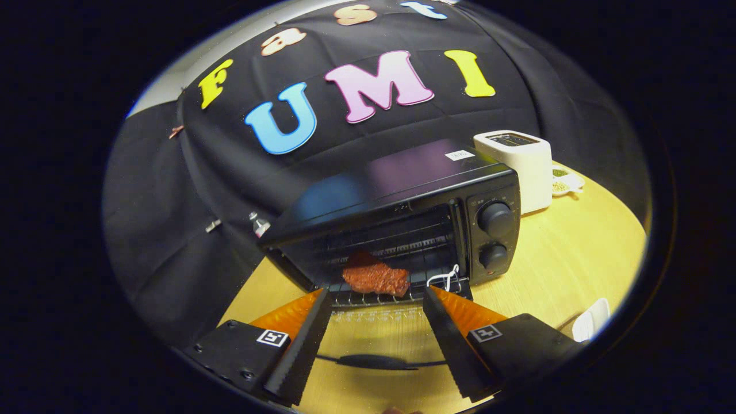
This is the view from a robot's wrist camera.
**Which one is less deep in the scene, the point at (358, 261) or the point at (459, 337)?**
the point at (459, 337)

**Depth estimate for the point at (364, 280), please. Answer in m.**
0.220m

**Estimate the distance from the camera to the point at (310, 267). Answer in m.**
0.289m

